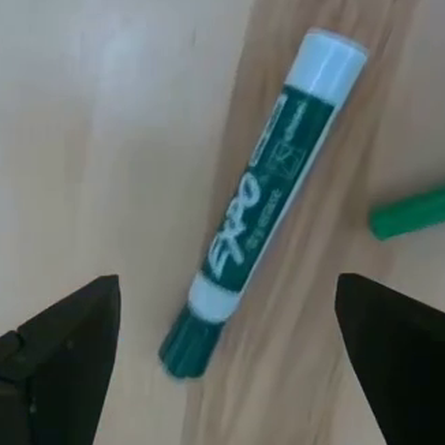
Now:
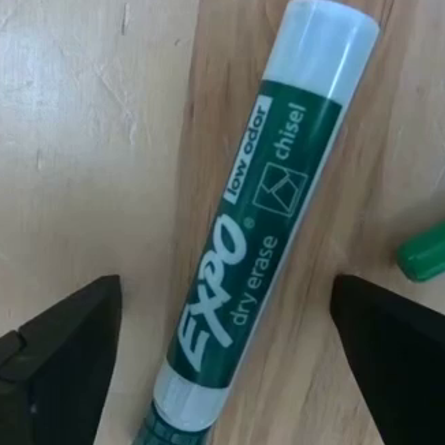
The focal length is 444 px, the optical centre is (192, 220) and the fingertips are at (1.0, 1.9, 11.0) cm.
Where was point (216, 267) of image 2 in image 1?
[238, 207]
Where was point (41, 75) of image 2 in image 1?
[135, 70]
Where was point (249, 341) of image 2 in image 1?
[256, 263]
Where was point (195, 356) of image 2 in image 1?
[218, 269]
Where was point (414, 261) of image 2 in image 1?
[381, 220]
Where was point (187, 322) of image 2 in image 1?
[216, 244]
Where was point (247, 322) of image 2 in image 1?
[256, 248]
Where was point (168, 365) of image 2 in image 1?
[200, 272]
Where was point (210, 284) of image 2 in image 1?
[233, 219]
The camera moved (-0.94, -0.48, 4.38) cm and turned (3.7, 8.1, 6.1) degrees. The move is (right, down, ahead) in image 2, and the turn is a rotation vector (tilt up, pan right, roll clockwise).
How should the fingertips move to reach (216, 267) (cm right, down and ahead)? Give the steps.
Match in image 1: (238, 207)
Lens distortion: small
Without the rotation = (238, 207) rotated by (-3.7, -8.1, -6.1) degrees = (175, 234)
Disparity in x = 175 - 216 = -41 px
Pixels from centre = 175 - 192 = -17 px
Depth = (focal length · move right - pixels from centre · move ahead) / disparity = (444 · (-0.94) - (-17) · 4.38) / (-41) = (-417.36 - (-74.46)) / (-41) = -342.9 / (-41) = 8.4 cm
Right of the camera = (x - centre x) · depth / focal length = (216 - 192) · 8.4 / 444 = 0.5 cm
Down from the camera = (y - centre y) · depth / focal length = (267 - 220) · 8.4 / 444 = 0.9 cm
From the fingertips = (right, down, depth) - fingertips = (0.5, 0.9, 8.4) - (1.0, 1.9, 11.0) = (-0.5, -1.0, -2.6) cm
Between the fingers? no
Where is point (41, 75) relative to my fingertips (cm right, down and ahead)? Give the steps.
Match in image 1: (135, 70)
Lens distortion: small
Without the rotation = (135, 70) rotated by (-3.7, -8.1, -6.1) degrees = (57, 107)
Disparity in y = 107 - 75 = 32 px
Pixels from centre = 107 - 220 = -113 px
Depth = (focal length · move down - pixels from centre · move ahead) / disparity = (444 · (-0.48) - (-113) · 4.38) / 32 = (-213.12 - (-494.94)) / 32 = 281.82 / 32 = 8.8 cm
Right of the camera = (x - centre x) · depth / focal length = (41 - 192) · 8.8 / 444 = -3.0 cm
Down from the camera = (y - centre y) · depth / focal length = (75 - 220) · 8.8 / 444 = -2.9 cm
From the fingertips = (right, down, depth) - fingertips = (-3.0, -2.9, 8.8) - (1.0, 1.9, 11.0) = (-4.0, -4.8, -2.2) cm
Between the fingers? no
